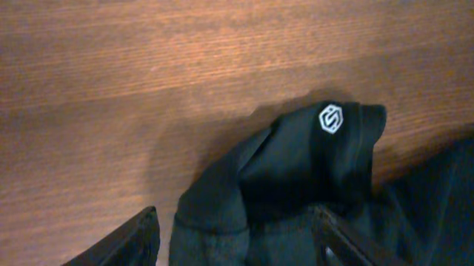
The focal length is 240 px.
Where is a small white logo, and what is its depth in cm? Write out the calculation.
Position in the image: (331, 119)
Opposite edges: (322, 128), (341, 109)
Apparent size = sqrt((341 - 322)**2 + (128 - 109)**2) = 27 px
Physical size ~ 1.8 cm
Depth = focal length * physical size / apparent size = 240 * 1.8 / 27 = 16.0 cm
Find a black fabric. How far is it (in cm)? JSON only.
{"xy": [298, 167], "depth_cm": 16.8}
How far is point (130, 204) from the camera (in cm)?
16.4
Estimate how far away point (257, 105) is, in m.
0.174
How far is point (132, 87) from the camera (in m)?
0.167
